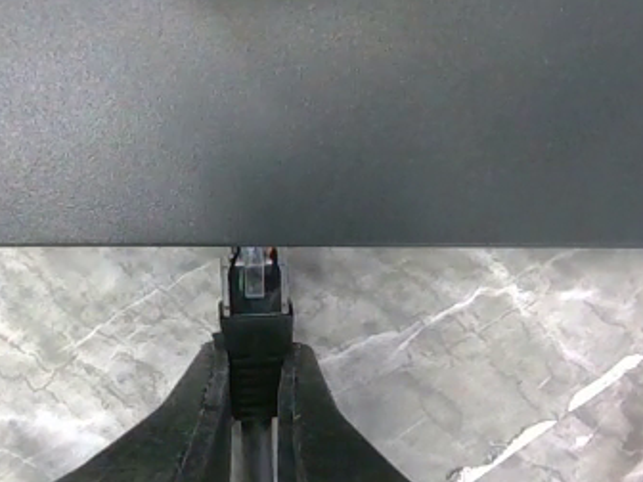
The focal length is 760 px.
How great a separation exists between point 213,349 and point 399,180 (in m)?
0.045

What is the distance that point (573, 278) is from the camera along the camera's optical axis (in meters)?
0.153

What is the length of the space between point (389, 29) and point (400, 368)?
0.070 m

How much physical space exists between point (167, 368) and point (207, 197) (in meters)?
0.048

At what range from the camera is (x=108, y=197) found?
4.53 inches

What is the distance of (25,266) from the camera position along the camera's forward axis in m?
0.143

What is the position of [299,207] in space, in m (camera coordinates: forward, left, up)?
(0.118, 0.004, 0.005)

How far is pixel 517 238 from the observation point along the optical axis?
124 millimetres

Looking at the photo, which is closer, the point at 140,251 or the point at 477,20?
the point at 477,20

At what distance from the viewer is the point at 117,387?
15.0 centimetres

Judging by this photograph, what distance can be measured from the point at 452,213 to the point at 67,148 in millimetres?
61

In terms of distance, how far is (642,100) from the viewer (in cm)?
12.0

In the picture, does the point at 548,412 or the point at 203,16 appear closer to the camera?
the point at 203,16

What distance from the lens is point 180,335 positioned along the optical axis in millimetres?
149

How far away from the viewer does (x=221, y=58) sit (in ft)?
0.366

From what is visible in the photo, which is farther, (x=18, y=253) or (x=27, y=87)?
(x=18, y=253)

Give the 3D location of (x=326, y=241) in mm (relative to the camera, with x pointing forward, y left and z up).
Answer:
(121, -1, 0)

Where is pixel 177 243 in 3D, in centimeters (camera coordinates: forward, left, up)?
(11.8, 2.3, -0.1)

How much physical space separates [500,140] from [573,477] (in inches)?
3.27

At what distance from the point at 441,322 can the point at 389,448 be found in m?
0.029

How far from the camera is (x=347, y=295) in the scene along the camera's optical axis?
0.150 m
